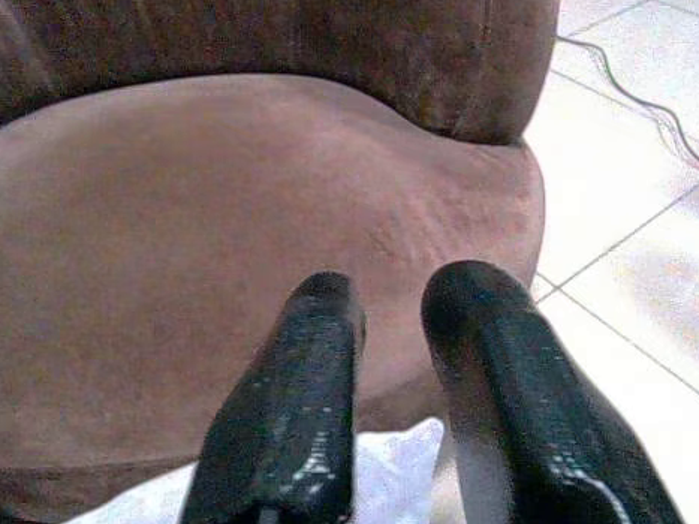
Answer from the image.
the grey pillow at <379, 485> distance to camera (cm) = 42.1
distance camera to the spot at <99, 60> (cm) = 74.7
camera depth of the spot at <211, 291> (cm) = 49.9
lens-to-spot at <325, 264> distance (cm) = 52.1
